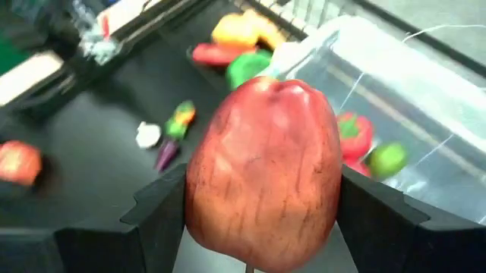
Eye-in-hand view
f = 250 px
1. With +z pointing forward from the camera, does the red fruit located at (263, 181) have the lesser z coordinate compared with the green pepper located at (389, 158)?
yes
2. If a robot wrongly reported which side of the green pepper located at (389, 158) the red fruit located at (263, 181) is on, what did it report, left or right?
right
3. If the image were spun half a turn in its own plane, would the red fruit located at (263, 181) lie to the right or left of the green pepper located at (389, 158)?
right
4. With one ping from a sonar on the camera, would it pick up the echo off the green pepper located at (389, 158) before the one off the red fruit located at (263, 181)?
no
